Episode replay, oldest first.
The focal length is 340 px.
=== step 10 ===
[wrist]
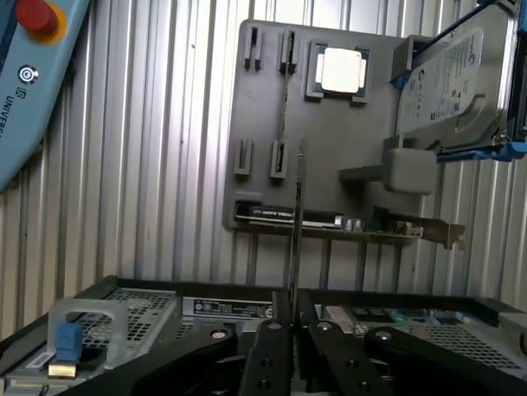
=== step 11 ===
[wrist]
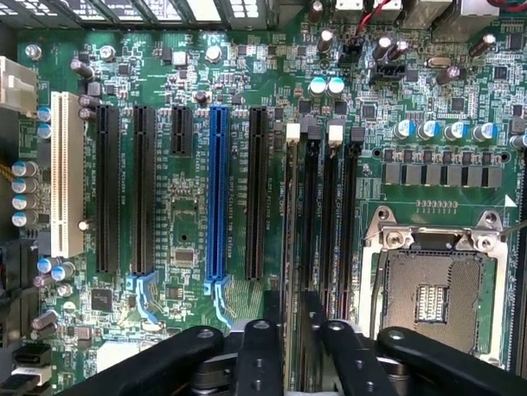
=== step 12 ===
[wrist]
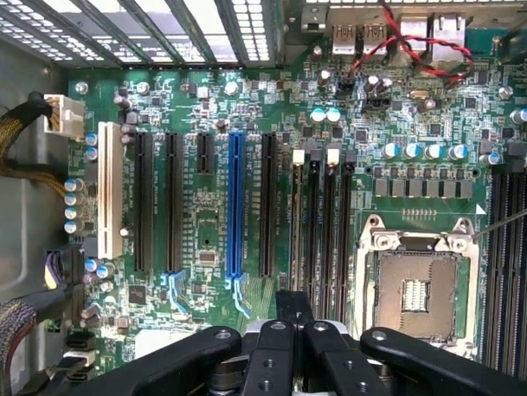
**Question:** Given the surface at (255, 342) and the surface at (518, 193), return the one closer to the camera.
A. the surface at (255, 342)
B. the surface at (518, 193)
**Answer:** A. the surface at (255, 342)

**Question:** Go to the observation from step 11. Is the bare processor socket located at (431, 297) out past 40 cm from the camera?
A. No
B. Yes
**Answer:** A. No

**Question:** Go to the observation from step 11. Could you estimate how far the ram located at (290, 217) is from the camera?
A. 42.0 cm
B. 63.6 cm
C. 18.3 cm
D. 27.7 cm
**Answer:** C. 18.3 cm

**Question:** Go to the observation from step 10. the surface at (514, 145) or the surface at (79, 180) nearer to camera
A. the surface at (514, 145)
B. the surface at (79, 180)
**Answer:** A. the surface at (514, 145)

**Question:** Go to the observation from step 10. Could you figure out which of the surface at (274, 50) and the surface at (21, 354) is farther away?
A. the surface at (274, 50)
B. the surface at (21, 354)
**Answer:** A. the surface at (274, 50)

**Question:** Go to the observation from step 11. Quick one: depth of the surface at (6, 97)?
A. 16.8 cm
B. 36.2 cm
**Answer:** A. 16.8 cm

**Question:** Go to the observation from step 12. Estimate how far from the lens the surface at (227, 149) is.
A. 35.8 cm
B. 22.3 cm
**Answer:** B. 22.3 cm

